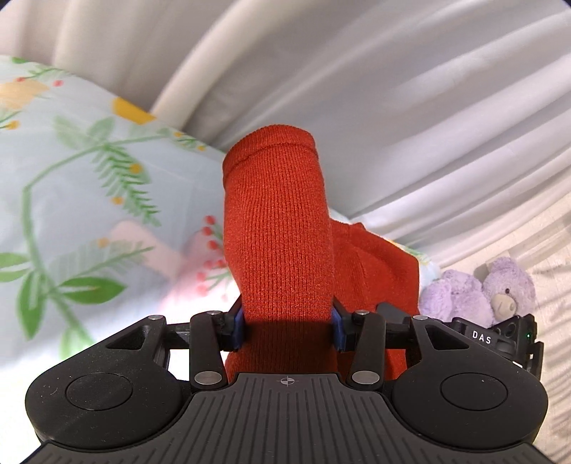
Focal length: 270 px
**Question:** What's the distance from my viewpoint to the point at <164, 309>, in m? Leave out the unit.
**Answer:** 0.209

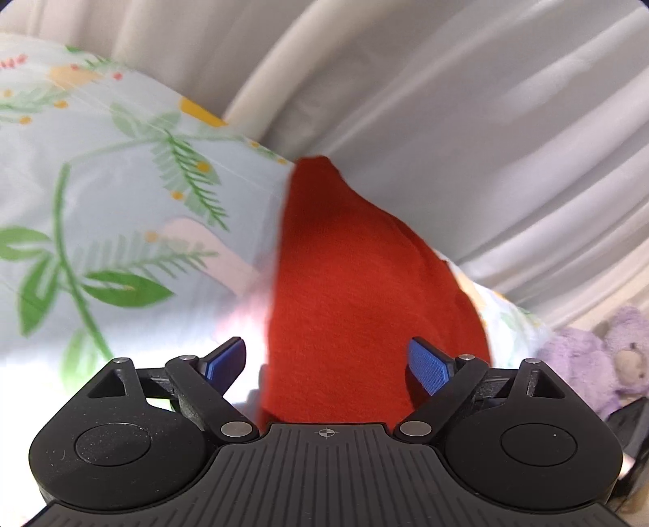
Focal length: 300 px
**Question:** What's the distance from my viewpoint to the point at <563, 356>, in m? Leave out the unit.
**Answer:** 0.394

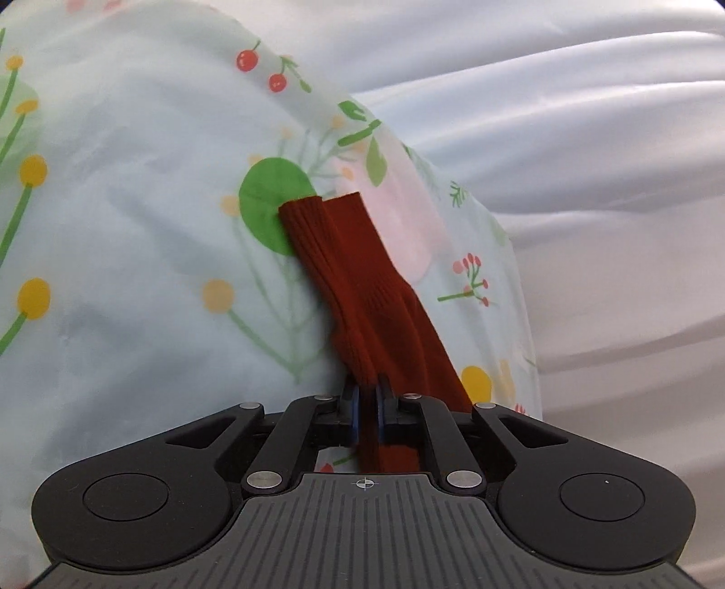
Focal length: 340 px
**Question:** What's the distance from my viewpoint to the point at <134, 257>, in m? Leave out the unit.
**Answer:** 0.092

